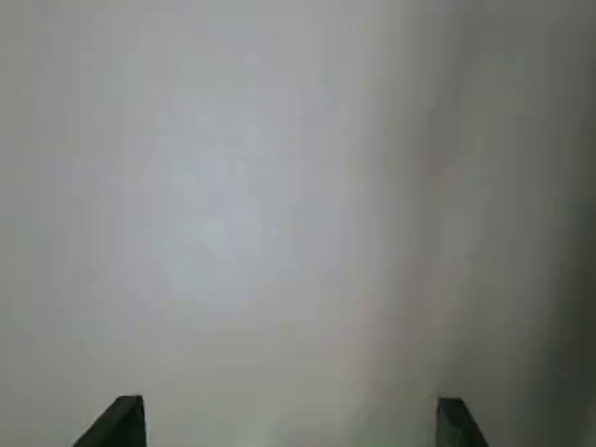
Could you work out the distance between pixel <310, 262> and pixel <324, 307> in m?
0.063 meters.

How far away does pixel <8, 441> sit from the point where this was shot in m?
0.709 meters.

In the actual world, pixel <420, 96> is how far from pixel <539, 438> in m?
0.498 meters.

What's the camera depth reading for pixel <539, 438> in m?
0.663 meters.

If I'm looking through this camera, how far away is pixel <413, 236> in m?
0.603 meters.

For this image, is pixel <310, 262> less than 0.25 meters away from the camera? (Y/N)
N.

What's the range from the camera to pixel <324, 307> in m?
0.632 meters.

